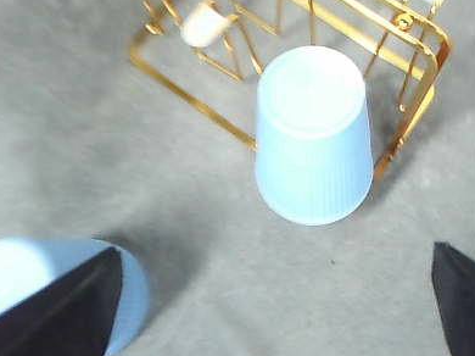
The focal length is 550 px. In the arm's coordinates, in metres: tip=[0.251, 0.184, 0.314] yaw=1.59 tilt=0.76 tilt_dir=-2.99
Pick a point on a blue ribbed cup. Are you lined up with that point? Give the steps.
Blue ribbed cup: at (313, 154)
Where the gripper would land if lowered vertically: (325, 324)
Error right in the picture ~ 0.000 m
Error up in the picture ~ 0.077 m
Picture right, in the arm's axes = (cos(yaw), sin(yaw)) = (cos(1.59), sin(1.59)) = (-0.019, 1.000)
Picture up, in the arm's axes = (-sin(yaw), cos(yaw)) = (-1.000, -0.019)
Move = error right * picture right + error up * picture up = 0.000 * (-0.019, 1.000) + 0.077 * (-1.000, -0.019) = (-0.077, -0.001) m
Goal = tip + move = (0.251, 0.184) + (-0.077, -0.001) = (0.174, 0.183) m
Length of the move = sqrt((-0.077)**2 + (-0.001)**2) = 0.077 m
Lined up (within 0.02 m)? 0.077 >= 0.02, so no
